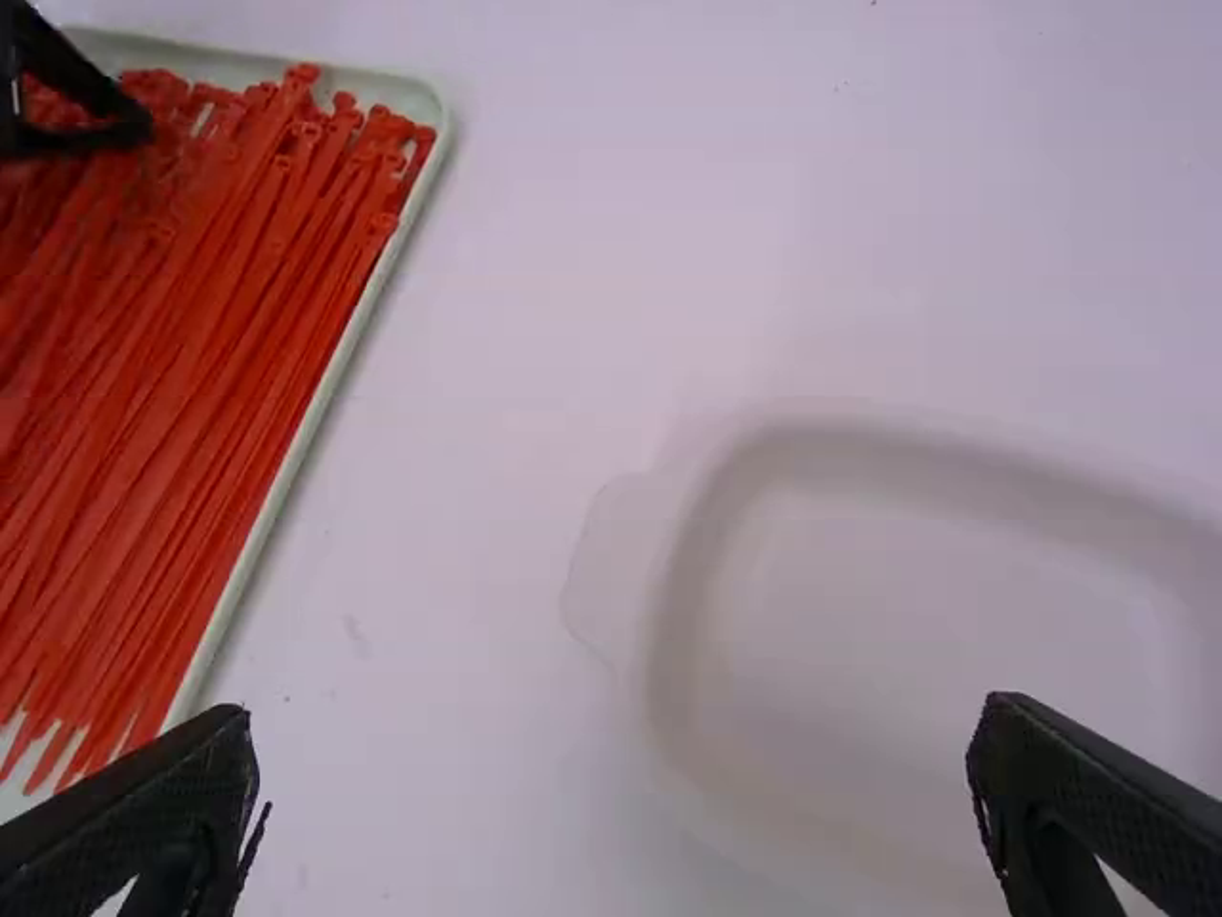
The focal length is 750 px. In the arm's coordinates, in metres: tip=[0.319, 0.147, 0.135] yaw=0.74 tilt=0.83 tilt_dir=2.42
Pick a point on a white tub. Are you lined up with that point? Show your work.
White tub: pixel (898, 633)
Spot straight below the gripper: (678, 750)
Gap right in the picture ≈ 0.074 m
Gap up in the picture ≈ 0.037 m
Picture right, in the arm's axes = (cos(yaw), sin(yaw)) = (cos(0.74), sin(0.74)) = (0.738, 0.674)
Picture up, in the arm's axes = (-sin(yaw), cos(yaw)) = (-0.674, 0.738)
Move = gap right × picture right + gap up × picture up = 0.074 × (0.738, 0.674) + 0.037 × (-0.674, 0.738) = (0.030, 0.077) m
Goal = tip + move = (0.319, 0.147) + (0.030, 0.077) = (0.349, 0.224) m
Length of the move = √(0.030² + 0.077²) = 0.083 m
Lined up (within 0.02 m)? 0.083 ≥ 0.02, so no
